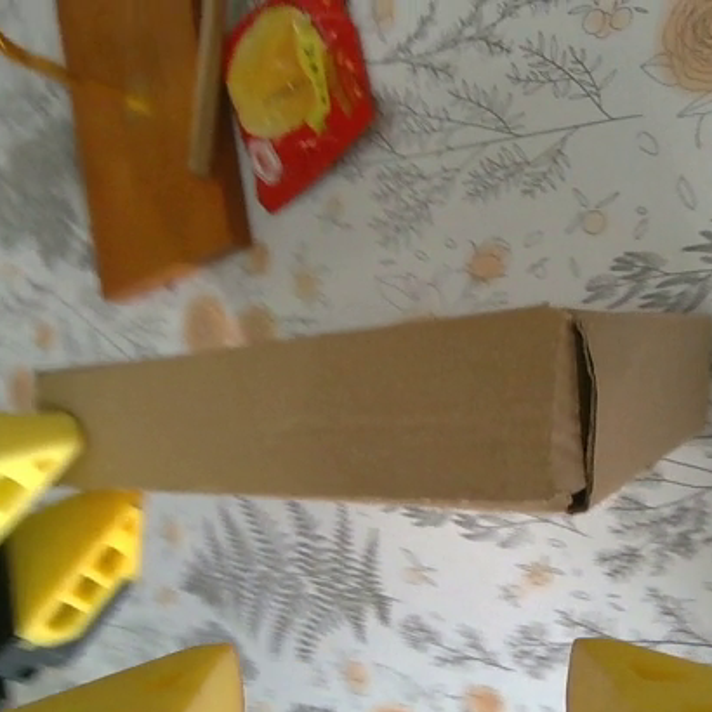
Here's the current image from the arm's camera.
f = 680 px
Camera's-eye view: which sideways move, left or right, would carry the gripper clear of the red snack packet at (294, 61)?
right
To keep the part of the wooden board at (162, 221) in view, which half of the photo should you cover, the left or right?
right
